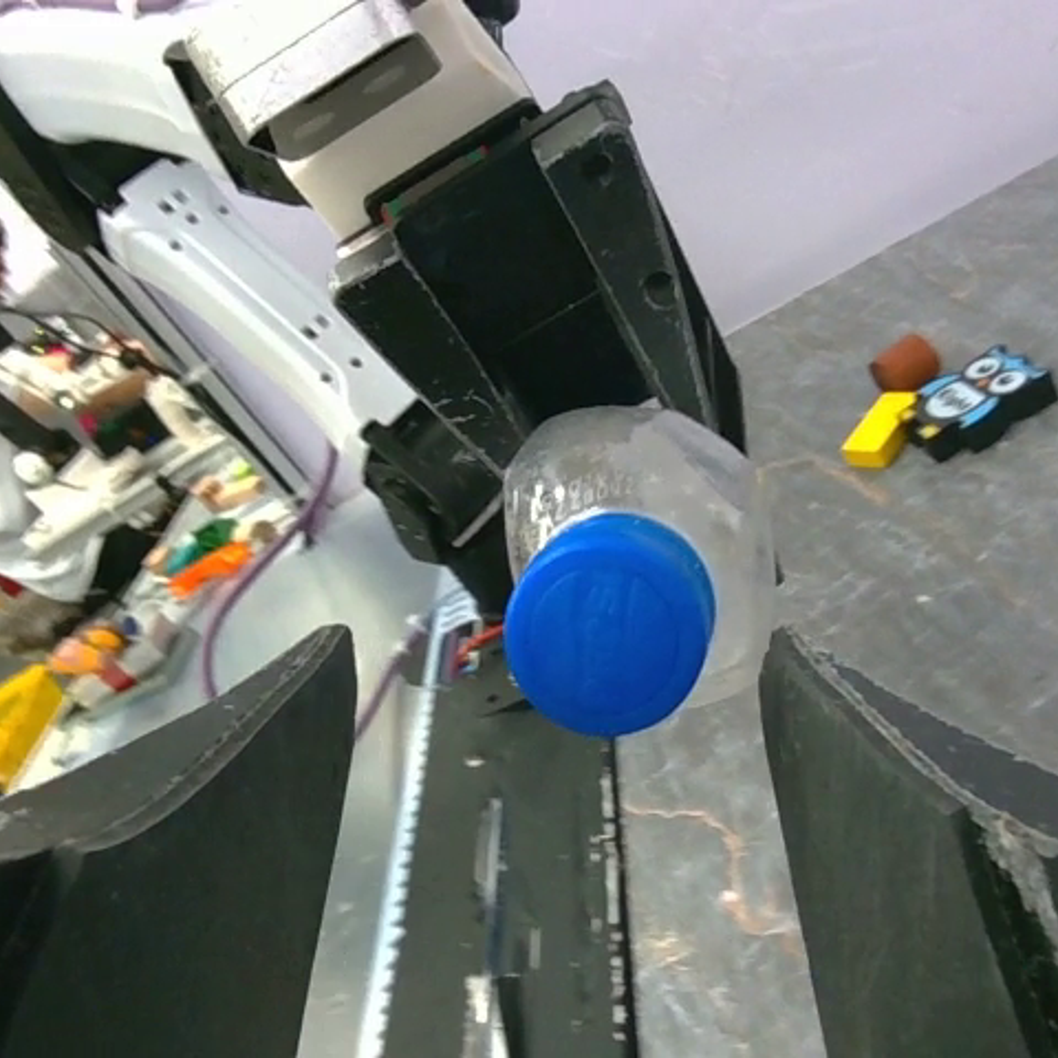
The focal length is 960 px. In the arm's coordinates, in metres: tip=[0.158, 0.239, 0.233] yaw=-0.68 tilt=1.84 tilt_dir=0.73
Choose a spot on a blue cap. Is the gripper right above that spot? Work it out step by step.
Blue cap: at (609, 627)
Spot straight below the gripper: below the picture
Error right in the picture ≈ 0.013 m
Error up in the picture ≈ -0.011 m, ignoring height (the point only appears above the landing spot because of the viewpoint)
Picture right, in the arm's axes = (cos(yaw), sin(yaw)) = (cos(-0.68), sin(-0.68)) = (0.778, -0.629)
Picture up, in the arm's axes = (-sin(yaw), cos(yaw)) = (0.629, 0.778)
Move = error right × picture right + error up × picture up = 0.013 × (0.778, -0.629) + (-0.011) × (0.629, 0.778) = (0.003, -0.017) m
New position = tip + move = (0.158, 0.239) + (0.003, -0.017) = (0.161, 0.222) m
Length of the move = √(0.003² + (-0.017)²) = 0.017 m
Lined up (within 0.02 m)? 0.017 < 0.02, so yes
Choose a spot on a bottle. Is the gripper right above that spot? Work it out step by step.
Bottle: at (640, 538)
Spot straight below the gripper: below the picture
Error right in the picture ≈ 0.021 m
Error up in the picture ≈ -0.004 m
Picture right, in the arm's axes = (cos(yaw), sin(yaw)) = (cos(-0.68), sin(-0.68)) = (0.778, -0.629)
Picture up, in the arm's axes = (-sin(yaw), cos(yaw)) = (0.629, 0.778)
Move = error right × picture right + error up × picture up = 0.021 × (0.778, -0.629) + (-0.004) × (0.629, 0.778) = (0.014, -0.016) m
New position = tip + move = (0.158, 0.239) + (0.014, -0.016) = (0.172, 0.223) m
Length of the move = √(0.014² + (-0.016)²) = 0.021 m
Lined up (within 0.02 m)? 0.021 ≥ 0.02, so no
